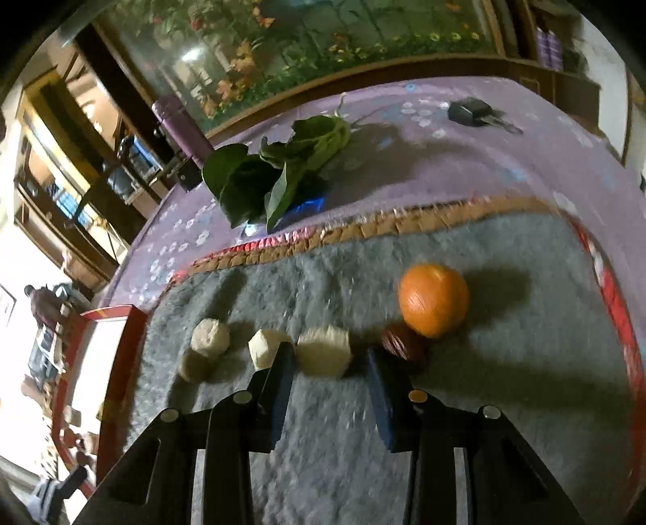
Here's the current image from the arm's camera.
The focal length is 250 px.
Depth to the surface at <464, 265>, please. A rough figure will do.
0.13 m
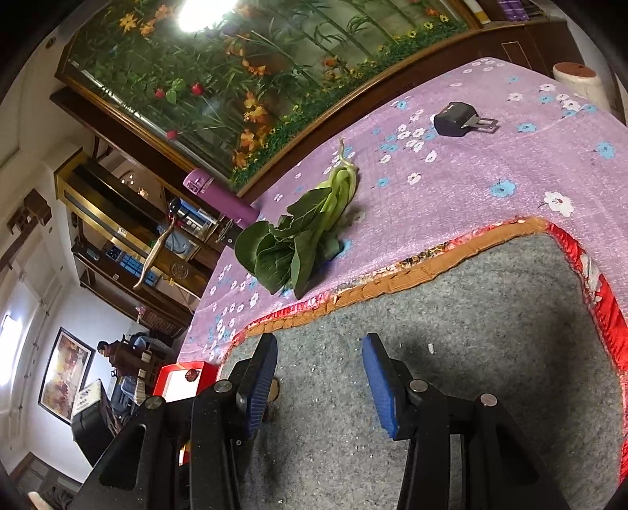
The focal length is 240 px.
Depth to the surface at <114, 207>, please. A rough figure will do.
1.63 m
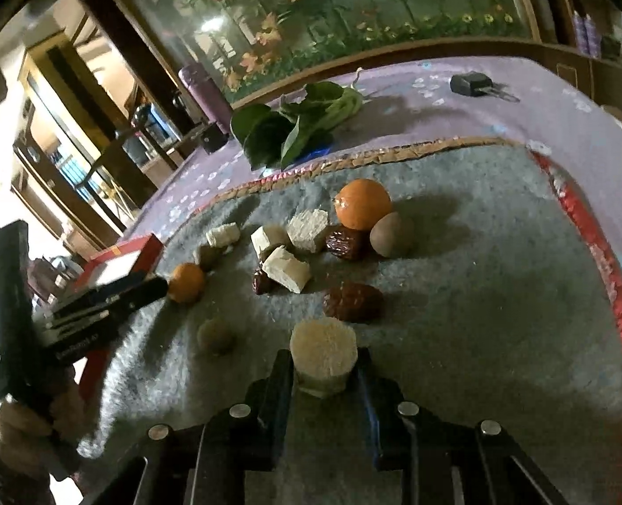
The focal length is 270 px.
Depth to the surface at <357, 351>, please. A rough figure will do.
0.10 m
